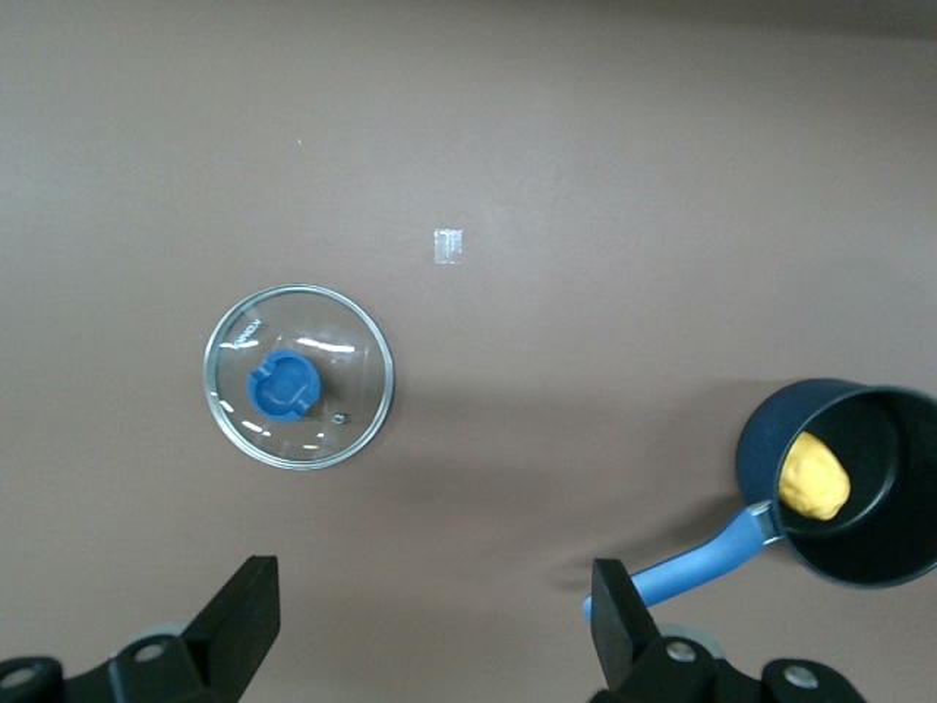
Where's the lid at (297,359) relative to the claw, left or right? left
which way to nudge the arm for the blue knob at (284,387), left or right left
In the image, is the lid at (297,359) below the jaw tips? no
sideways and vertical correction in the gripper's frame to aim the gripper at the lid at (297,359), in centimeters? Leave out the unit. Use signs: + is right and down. -13.5, -3.4
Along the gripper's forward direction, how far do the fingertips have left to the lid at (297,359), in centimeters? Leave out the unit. 30.8
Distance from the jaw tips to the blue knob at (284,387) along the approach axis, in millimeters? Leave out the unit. 313
